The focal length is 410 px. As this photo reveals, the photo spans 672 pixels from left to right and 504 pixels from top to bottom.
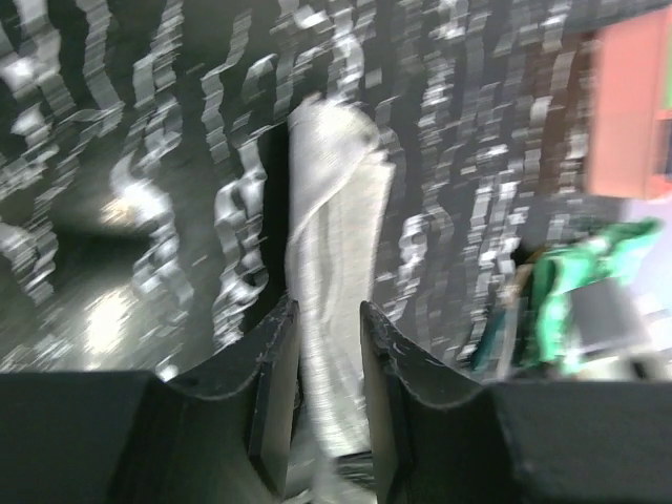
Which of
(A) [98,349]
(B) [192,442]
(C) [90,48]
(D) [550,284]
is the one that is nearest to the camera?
(B) [192,442]

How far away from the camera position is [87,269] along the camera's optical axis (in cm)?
19.5

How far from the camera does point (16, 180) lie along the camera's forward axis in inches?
6.78

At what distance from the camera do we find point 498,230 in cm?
43.6

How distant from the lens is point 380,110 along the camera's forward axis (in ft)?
0.984

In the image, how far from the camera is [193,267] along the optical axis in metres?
0.228

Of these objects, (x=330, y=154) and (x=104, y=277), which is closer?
(x=104, y=277)

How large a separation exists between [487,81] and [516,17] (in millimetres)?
79

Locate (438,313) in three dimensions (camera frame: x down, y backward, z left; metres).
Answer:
(0.055, -0.388, -0.095)

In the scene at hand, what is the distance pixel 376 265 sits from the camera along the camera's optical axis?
32.2 centimetres

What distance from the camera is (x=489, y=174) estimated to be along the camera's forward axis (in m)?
0.408

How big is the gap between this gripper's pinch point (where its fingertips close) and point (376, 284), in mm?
180

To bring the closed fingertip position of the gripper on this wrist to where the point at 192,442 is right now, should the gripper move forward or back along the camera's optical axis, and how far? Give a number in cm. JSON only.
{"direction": "back", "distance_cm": 10.3}

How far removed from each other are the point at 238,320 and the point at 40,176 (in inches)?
4.97

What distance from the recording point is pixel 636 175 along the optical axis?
520 millimetres

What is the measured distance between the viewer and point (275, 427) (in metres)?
0.085

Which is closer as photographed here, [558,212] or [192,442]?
[192,442]

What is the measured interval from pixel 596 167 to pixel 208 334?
0.560 metres

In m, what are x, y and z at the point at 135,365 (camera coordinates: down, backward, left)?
(0.059, -0.216, 0.107)

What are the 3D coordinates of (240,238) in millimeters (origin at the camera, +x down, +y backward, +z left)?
(-10, -244, 58)

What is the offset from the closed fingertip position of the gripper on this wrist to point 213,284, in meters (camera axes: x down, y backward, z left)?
(-0.003, -0.088, 0.070)

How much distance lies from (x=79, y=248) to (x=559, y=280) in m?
0.500

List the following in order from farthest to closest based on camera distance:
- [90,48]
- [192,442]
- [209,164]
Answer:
[209,164]
[90,48]
[192,442]

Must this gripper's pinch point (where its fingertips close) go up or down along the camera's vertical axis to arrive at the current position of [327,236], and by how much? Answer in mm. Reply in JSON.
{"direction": "up", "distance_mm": 31}

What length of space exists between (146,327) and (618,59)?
24.15 inches

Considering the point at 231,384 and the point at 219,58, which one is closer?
the point at 231,384
